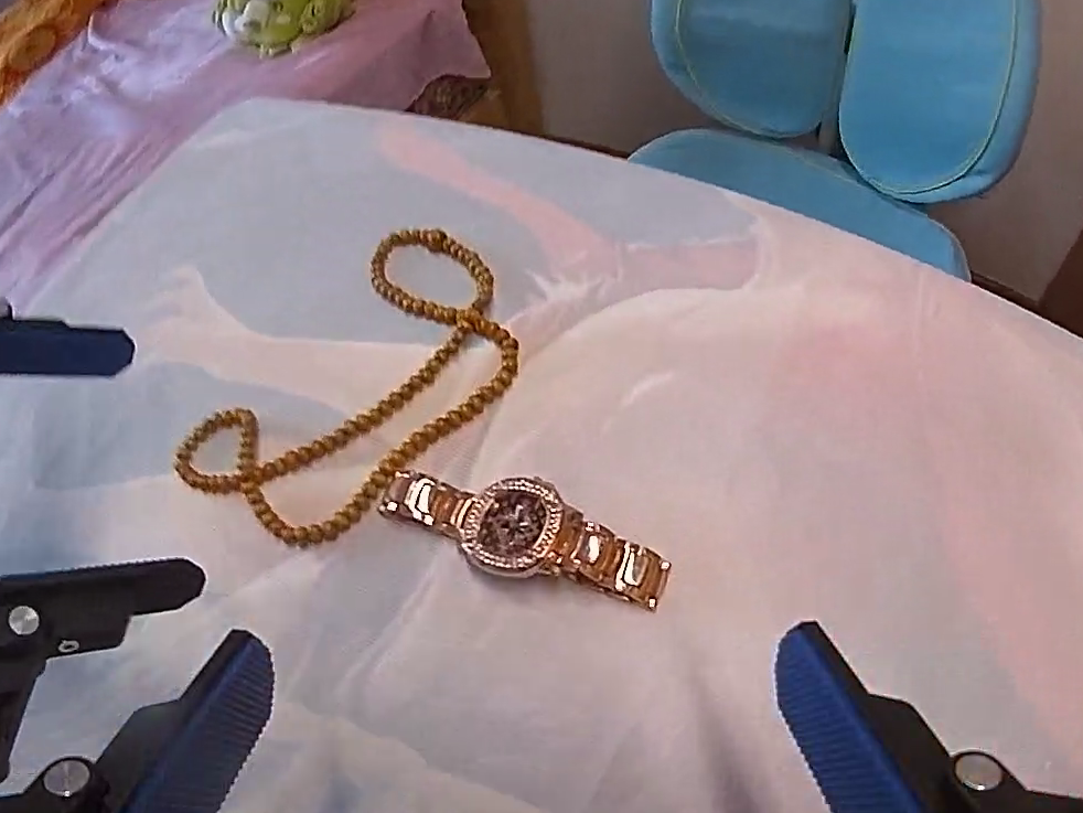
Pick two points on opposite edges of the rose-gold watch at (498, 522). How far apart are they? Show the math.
Real size ≈ 8.8 cm
Edges: (383, 497), (666, 560)
Size in pixels = √((666 - 383)² + (560 - 497)²) = 290 px
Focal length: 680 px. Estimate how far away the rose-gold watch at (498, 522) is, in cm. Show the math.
Distance = focal length × real size / size in pixels = 680 × 8.8 / 290 = 20.6 cm
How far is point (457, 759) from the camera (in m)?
0.17
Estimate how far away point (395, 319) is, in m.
0.25
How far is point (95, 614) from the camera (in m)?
0.12
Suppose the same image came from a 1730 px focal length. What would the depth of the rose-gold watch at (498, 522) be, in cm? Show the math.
Distance = focal length × real size / size in pixels = 1730 × 8.8 / 290 = 52.5 cm
